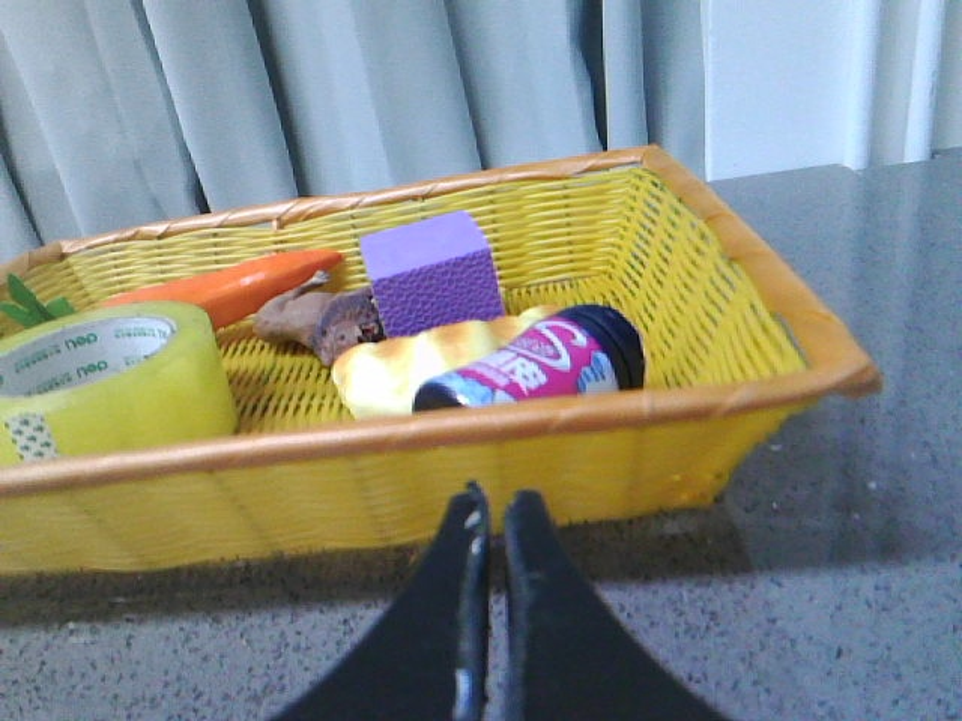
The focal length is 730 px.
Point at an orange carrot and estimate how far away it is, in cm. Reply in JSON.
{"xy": [235, 292], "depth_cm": 42.0}
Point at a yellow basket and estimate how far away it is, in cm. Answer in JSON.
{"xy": [620, 229], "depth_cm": 42.6}
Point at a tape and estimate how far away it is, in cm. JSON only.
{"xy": [125, 376], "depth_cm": 29.2}
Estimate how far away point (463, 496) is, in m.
0.110
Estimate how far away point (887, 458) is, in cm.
27.1
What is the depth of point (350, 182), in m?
0.645
